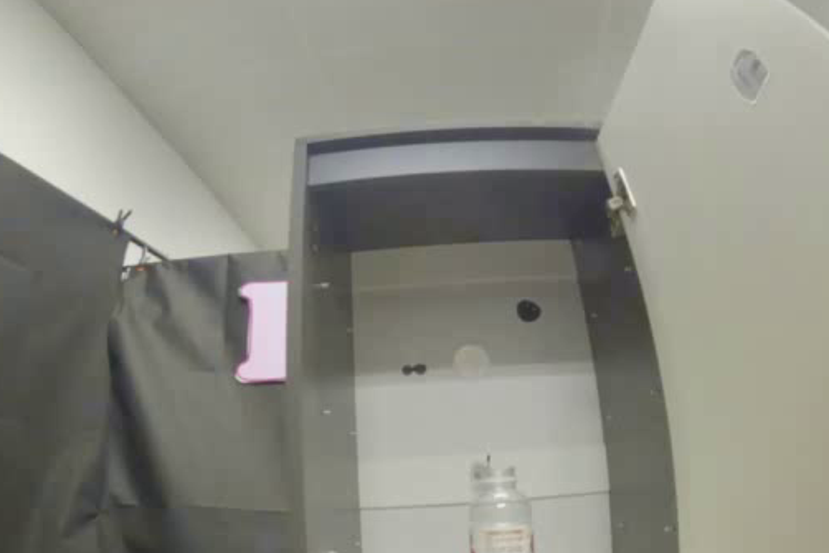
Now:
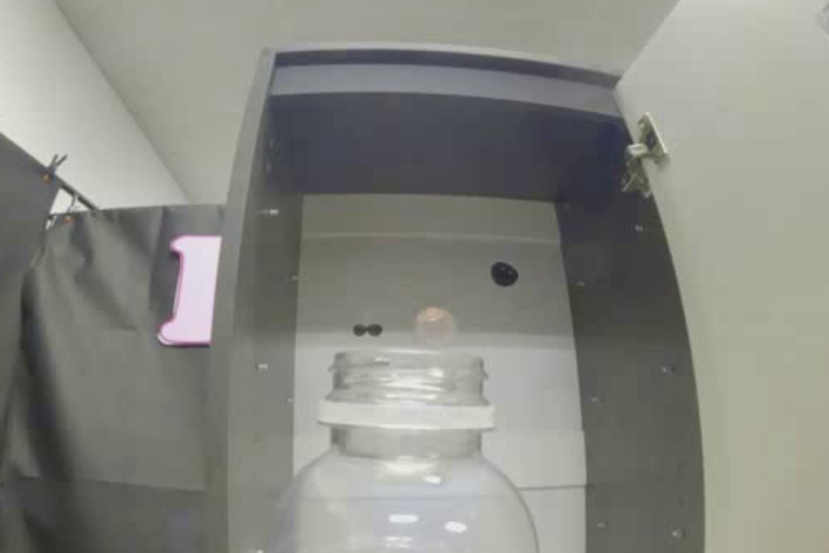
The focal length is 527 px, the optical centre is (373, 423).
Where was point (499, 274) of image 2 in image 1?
[524, 311]
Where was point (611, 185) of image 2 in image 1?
[605, 230]
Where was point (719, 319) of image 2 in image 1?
[679, 351]
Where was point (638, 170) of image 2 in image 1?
[618, 220]
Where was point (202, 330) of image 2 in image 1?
[276, 368]
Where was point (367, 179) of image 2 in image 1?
[403, 237]
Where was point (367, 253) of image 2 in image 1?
[410, 301]
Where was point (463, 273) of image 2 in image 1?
[493, 313]
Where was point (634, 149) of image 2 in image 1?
[613, 202]
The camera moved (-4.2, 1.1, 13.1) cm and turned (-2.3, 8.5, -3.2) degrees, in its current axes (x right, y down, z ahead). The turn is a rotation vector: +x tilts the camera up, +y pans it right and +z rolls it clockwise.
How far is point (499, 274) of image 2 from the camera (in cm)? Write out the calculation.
Match in image 1: (524, 311)
Lens distortion: too large to triangulate
Depth by eye ~ 70.1 cm
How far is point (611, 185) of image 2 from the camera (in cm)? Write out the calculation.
Match in image 1: (605, 230)
Lens distortion: too large to triangulate
Depth by eye ~ 50.5 cm
